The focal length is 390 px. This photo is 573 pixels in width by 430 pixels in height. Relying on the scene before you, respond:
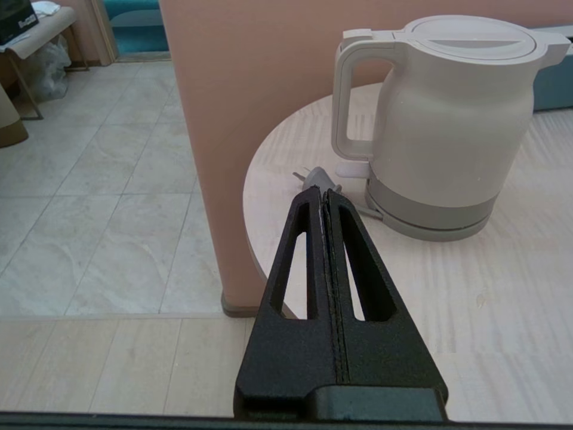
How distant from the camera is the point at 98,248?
143.4 cm

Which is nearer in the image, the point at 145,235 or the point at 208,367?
the point at 208,367

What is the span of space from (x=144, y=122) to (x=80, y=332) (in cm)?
125.3

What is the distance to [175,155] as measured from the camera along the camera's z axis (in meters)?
1.859

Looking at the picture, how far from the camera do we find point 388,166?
0.390m

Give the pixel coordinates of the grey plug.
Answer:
[316, 178]

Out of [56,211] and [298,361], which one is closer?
[298,361]

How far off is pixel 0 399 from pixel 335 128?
1.215 meters

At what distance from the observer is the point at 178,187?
168.2 centimetres

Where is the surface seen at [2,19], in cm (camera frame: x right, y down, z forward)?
(-134.4, -92.6, 184.9)

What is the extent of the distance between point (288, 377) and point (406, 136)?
32.4 cm

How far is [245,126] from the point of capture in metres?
0.783

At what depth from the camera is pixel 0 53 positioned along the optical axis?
1.869 m

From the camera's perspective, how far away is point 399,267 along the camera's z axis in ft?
1.262

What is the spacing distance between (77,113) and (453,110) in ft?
7.610

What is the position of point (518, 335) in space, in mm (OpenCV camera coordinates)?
(197, 103, 327)

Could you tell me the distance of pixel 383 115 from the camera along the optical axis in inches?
15.08

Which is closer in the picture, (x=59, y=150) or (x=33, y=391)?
(x=33, y=391)
